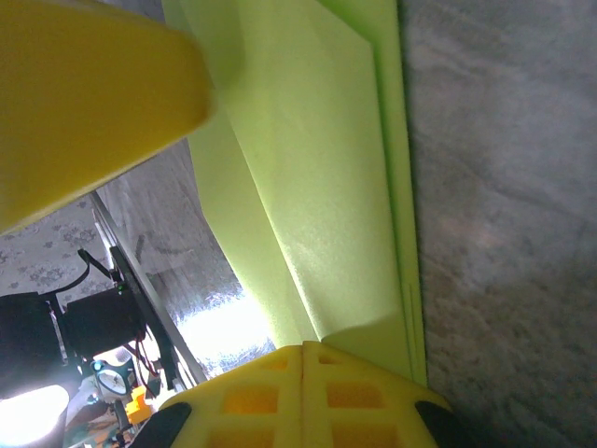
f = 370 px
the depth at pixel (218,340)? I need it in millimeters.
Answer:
Its depth is about 181 millimeters.
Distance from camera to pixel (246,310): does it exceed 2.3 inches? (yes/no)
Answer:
yes
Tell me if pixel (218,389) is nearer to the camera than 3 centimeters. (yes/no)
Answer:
no
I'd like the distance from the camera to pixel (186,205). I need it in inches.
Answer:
I'd estimate 6.4 inches.
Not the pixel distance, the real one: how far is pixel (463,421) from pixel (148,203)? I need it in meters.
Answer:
I'd say 0.212 meters.
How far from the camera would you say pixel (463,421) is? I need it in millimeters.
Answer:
62 millimeters, roughly.
